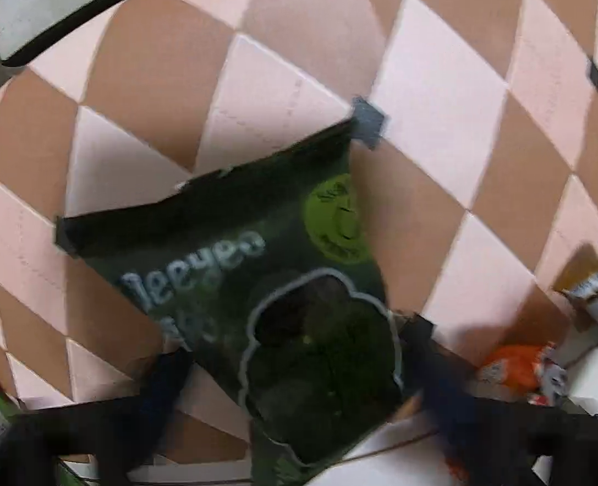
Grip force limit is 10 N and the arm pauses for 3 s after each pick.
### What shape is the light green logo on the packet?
The light green logo is round.

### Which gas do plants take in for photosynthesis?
Plants take in carbon dioxide for photosynthesis.

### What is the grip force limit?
The grip force limit is 10 N.

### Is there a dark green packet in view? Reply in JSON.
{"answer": "yes"}

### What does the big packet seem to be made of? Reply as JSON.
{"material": "plastic"}

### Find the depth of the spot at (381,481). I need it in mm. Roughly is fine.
The depth of the spot at (381,481) is 140 millimetres.

